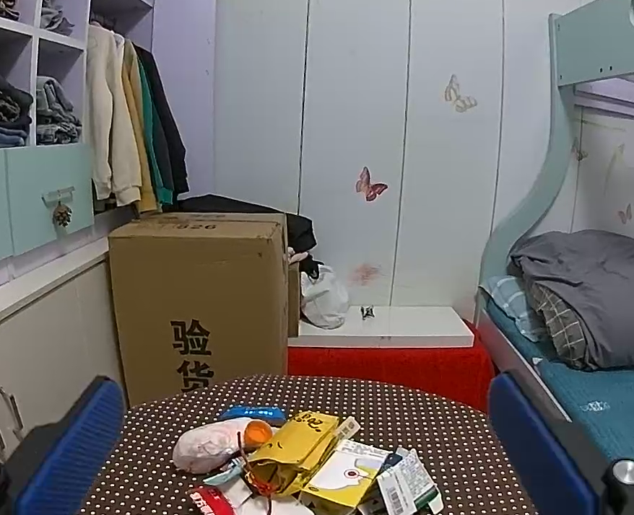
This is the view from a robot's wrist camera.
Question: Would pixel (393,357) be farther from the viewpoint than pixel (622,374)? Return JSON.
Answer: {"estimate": true}

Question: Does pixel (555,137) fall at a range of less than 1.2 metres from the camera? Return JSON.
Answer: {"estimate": false}

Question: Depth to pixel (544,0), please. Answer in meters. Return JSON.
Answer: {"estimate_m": 1.51}

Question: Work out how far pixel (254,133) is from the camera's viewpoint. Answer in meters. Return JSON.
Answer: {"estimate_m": 1.69}

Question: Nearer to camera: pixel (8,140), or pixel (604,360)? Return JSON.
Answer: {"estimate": "pixel (8,140)"}

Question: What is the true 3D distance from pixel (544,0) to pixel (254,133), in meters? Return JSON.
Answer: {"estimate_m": 1.40}

